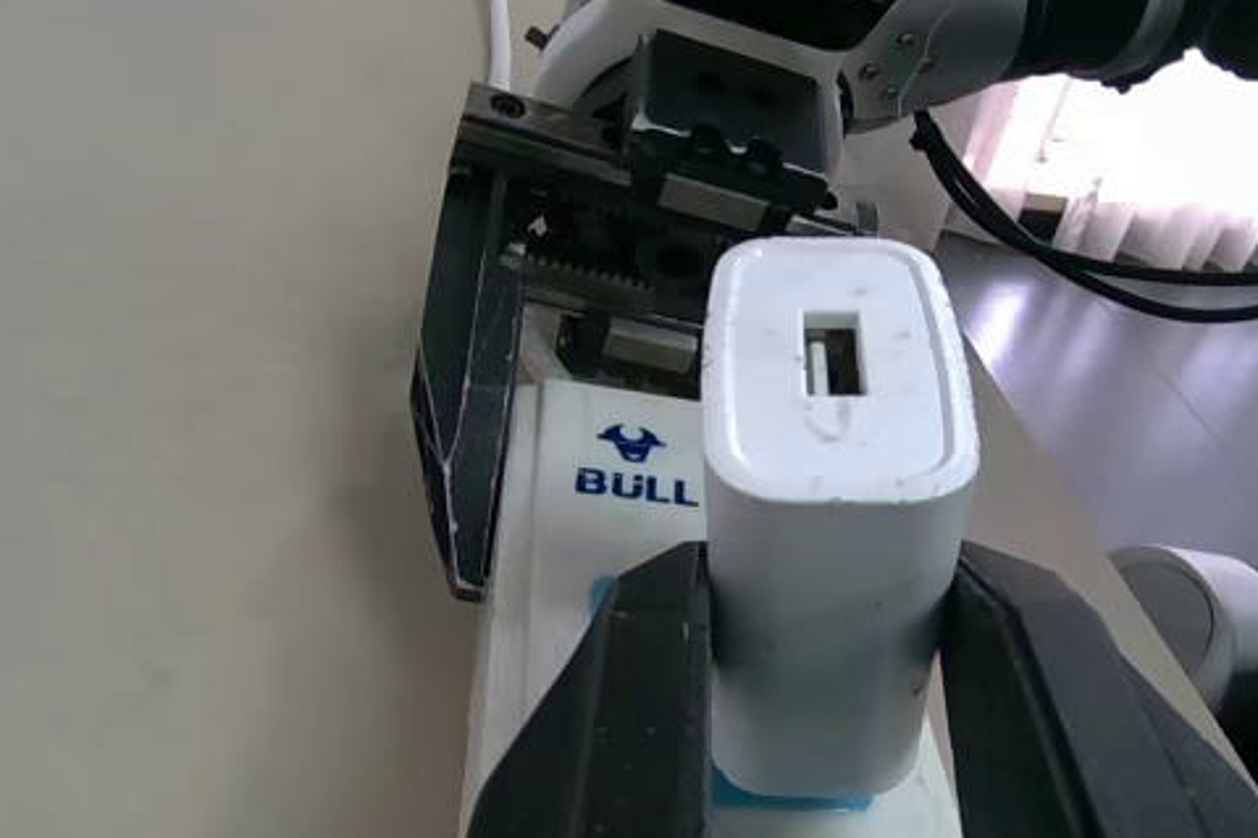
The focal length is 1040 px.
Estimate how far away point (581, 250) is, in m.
0.172
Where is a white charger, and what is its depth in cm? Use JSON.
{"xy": [828, 471], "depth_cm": 8.4}
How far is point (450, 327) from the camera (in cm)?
15.3
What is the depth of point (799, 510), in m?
0.083
